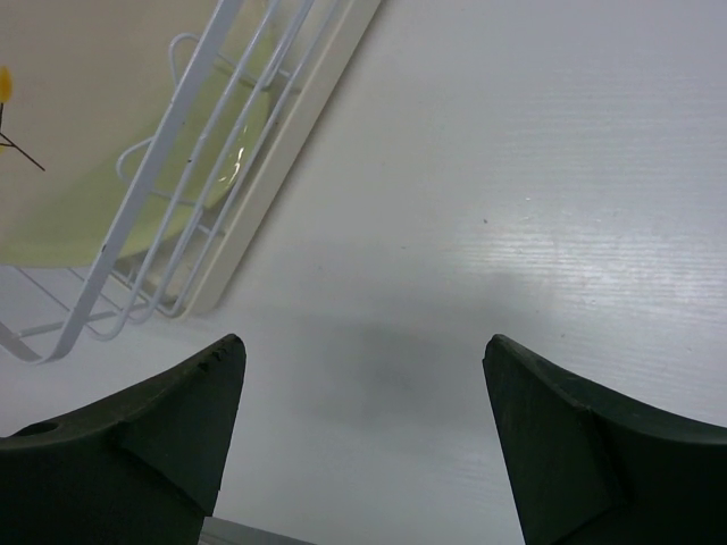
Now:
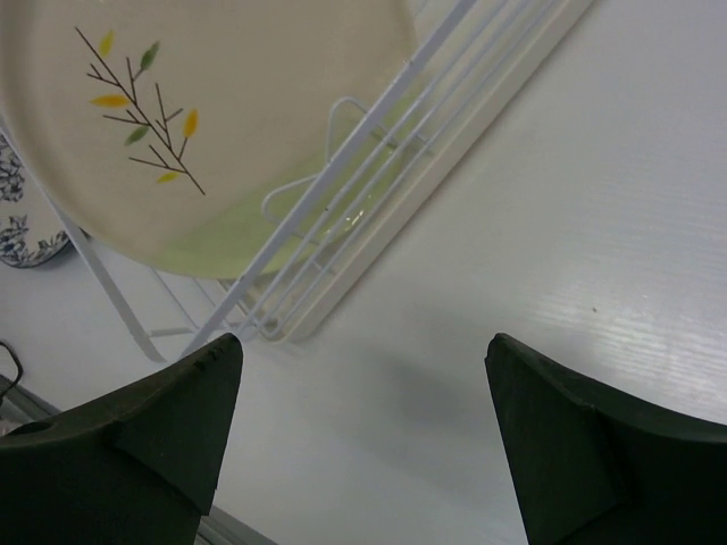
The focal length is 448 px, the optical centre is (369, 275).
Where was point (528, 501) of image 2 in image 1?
on the gripper
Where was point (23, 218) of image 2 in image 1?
out of view
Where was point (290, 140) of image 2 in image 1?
[132, 93]
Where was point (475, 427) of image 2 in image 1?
[396, 358]
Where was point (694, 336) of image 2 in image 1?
[577, 226]
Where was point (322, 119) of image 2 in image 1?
[164, 65]
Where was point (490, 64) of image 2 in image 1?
out of view
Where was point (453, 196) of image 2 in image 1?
[334, 134]
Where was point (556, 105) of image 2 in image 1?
[417, 21]
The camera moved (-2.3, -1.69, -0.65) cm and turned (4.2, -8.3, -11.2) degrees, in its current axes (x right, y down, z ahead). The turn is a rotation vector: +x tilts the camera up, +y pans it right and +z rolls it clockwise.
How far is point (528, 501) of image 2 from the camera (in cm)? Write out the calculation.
Same point in image 1: it moves with the camera, so can't triangulate
Estimated depth ≈ 11.2 cm
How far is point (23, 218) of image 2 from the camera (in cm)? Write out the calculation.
Same point in image 1: out of view, so can't triangulate
Estimated depth ≈ 52.4 cm
